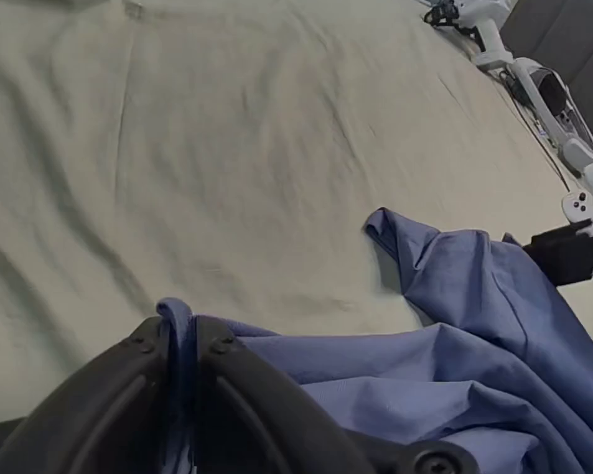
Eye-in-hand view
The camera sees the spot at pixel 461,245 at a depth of 28.6 centimeters.
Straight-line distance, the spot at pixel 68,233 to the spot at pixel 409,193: 29.2 centimeters.
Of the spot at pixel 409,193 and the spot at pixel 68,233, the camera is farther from the spot at pixel 409,193.
